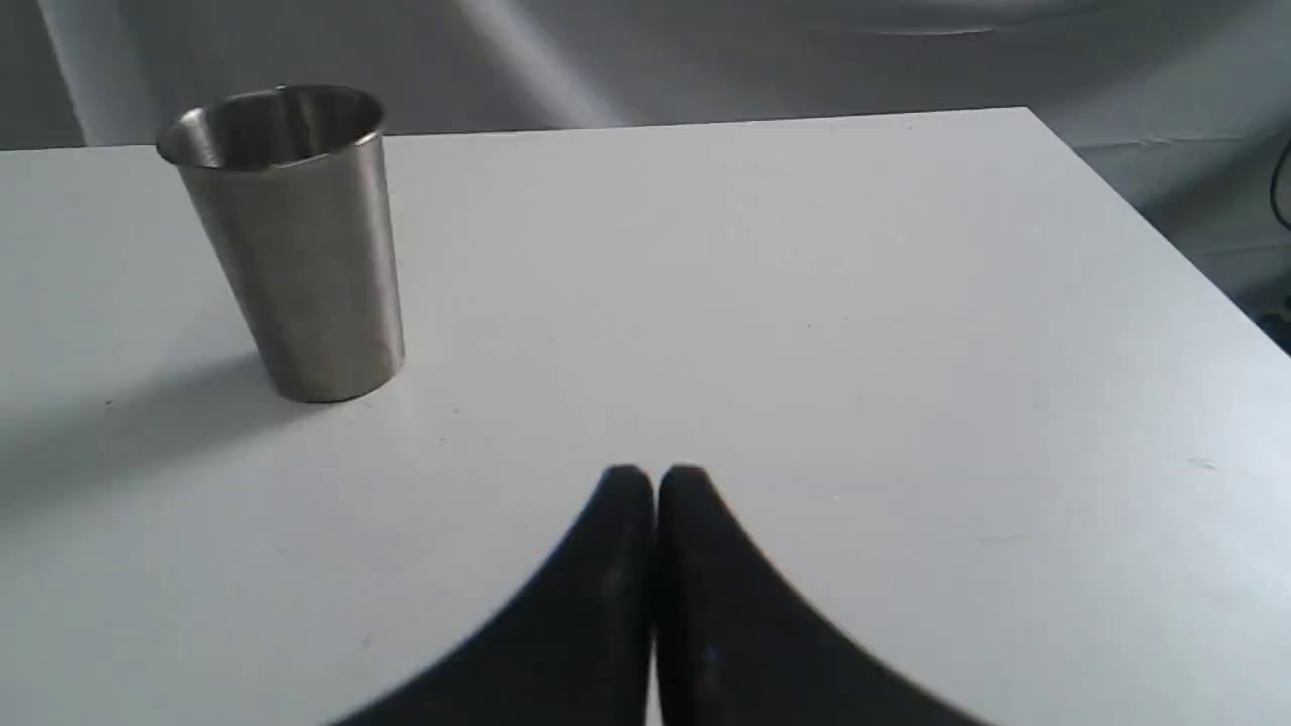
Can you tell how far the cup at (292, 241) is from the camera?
~35.8 centimeters
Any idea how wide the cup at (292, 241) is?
~7.3 centimeters
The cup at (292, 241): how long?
~14.1 centimeters
